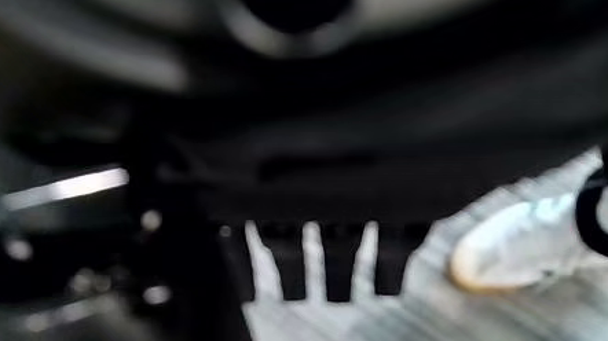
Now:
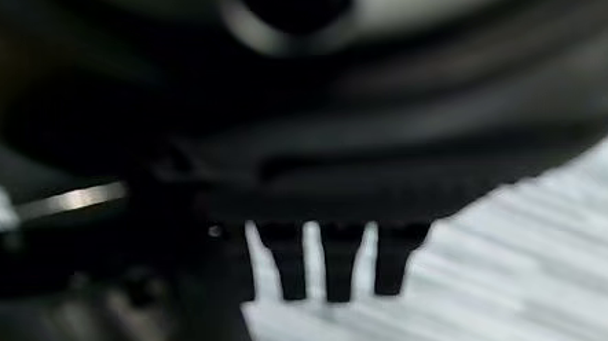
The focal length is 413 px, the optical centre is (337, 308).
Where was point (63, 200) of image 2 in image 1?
moved
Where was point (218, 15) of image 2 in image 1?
on the gripper
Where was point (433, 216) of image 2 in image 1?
on the gripper
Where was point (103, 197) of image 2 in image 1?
moved
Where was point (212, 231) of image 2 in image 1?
on the gripper
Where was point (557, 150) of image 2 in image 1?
on the gripper
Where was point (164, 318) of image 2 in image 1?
on the gripper
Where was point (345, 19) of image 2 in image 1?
on the gripper
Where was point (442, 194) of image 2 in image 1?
on the gripper
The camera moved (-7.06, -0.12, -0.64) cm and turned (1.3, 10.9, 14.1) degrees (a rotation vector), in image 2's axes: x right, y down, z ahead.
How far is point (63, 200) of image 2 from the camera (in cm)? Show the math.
Match in image 1: it moved, so can't triangulate
Estimated depth ≈ 5.6 cm
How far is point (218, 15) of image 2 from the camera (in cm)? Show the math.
Match in image 1: it moves with the camera, so can't triangulate
Estimated depth ≈ 4.1 cm
